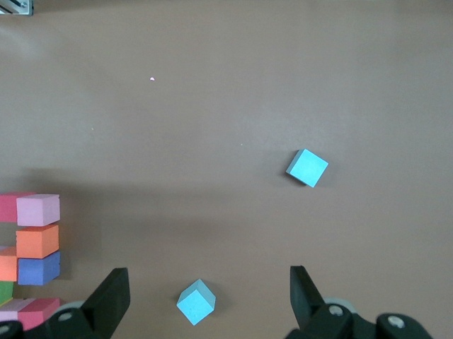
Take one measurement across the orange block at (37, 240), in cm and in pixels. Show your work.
True size ≈ 7.0 cm
Edges: (36, 226), (39, 257)
Size in the image = sqrt((39 - 36)^2 + (257 - 226)^2) = 31 px
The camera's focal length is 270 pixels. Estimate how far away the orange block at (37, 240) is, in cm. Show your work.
Depth = focal length * true size / size in the image = 270 * 7.0 / 31 = 61.0 cm
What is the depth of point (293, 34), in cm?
61.0
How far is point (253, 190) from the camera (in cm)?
63.5
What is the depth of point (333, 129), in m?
0.617
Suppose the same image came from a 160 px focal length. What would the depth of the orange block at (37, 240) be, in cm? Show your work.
Depth = focal length * true size / size in the image = 160 * 7.0 / 31 = 36.1 cm
